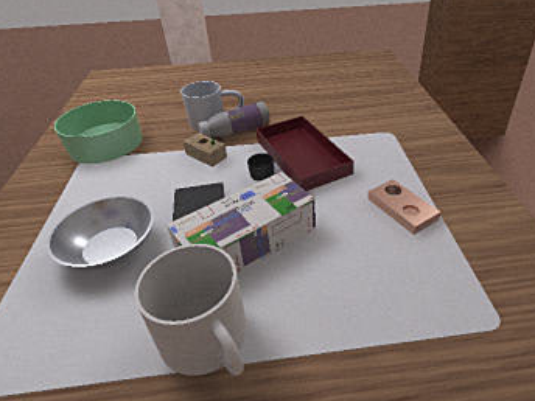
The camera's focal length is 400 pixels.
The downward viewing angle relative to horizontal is 40°.
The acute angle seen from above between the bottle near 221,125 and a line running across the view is 25°.
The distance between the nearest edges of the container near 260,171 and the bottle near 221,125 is 10.2 centimeters.
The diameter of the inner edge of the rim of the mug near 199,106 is 6.7 centimeters.
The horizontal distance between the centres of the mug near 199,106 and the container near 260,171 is 20.9 centimeters.
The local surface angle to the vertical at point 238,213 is 90°.
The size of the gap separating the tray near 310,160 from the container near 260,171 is 1.1 centimeters.
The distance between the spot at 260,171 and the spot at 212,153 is 9.3 centimeters.
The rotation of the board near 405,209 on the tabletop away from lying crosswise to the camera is 60°.
